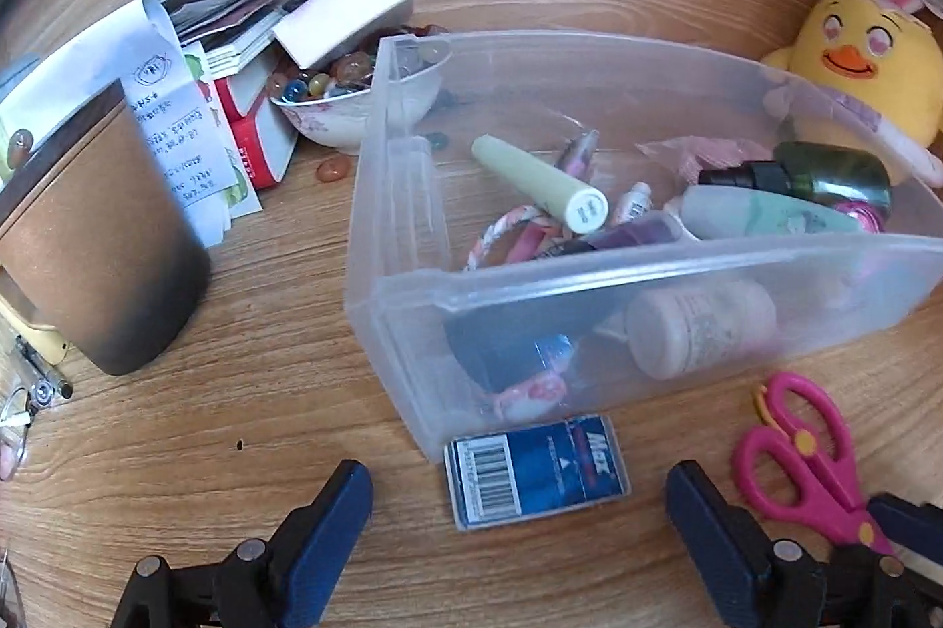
Prompt: Would the horizontal pixel coordinate of the centre be smaller than that of the dark green bottle located at (x=825, y=175)?
Response: yes

Prompt: If this photo were printed mirror-reversed across a two-page spread, which page would the dark green bottle located at (x=825, y=175) be on, right or left?
Response: left

